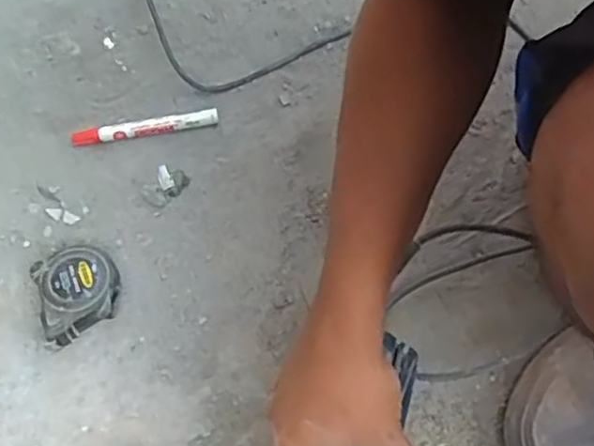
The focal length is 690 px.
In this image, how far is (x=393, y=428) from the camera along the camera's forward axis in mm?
422

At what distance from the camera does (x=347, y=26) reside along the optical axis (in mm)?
762

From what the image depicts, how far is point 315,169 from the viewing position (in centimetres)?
69.2

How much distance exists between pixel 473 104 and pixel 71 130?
17.34 inches

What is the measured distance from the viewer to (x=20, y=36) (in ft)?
2.396

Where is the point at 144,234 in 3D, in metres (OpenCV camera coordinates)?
(-0.149, 0.010, 0.661)

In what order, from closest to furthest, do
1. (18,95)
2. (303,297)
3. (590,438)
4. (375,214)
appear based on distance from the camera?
(375,214)
(590,438)
(303,297)
(18,95)

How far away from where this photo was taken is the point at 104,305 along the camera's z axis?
59.4 centimetres

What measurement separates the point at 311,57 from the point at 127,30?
20.4 cm

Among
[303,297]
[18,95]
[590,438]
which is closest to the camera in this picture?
[590,438]

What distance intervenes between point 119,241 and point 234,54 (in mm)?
239

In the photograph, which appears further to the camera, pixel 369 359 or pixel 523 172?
pixel 523 172

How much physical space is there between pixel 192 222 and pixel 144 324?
111 millimetres

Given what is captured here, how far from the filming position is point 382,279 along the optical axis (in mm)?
412

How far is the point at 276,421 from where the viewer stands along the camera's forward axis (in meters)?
0.435

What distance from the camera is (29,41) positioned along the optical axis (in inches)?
28.70

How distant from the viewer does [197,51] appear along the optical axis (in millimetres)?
745

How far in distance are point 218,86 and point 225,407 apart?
0.328 meters

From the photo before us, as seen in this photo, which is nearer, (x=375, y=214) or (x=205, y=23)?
(x=375, y=214)

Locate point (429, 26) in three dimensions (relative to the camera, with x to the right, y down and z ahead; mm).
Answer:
(72, -108, 380)

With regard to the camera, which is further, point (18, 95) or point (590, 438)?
point (18, 95)

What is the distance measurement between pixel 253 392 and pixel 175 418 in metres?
0.070

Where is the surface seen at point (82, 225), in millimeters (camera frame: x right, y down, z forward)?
(-209, 2, 661)
